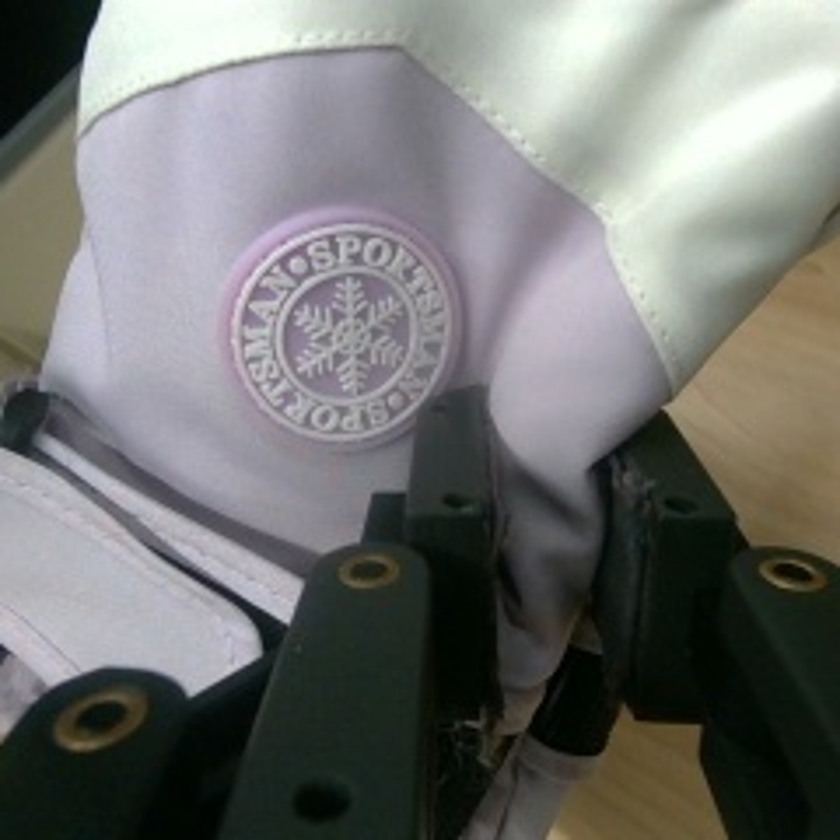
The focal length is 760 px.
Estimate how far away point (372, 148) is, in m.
0.079
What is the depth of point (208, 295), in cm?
8.5
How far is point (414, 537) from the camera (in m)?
0.073
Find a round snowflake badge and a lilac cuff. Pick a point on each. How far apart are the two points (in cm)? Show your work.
Round snowflake badge: pixel (344, 330), depth ~ 8.3 cm
Lilac cuff: pixel (544, 526), depth ~ 8.9 cm
Offset in the image plane ~ 3.2 cm
Depth offset = 8.9 - 8.3 = 0.6 cm
Distance = sqrt(offset in the image plane**2 + depth offset**2) = sqrt(3.2**2 + 0.6**2) = 3.3 cm
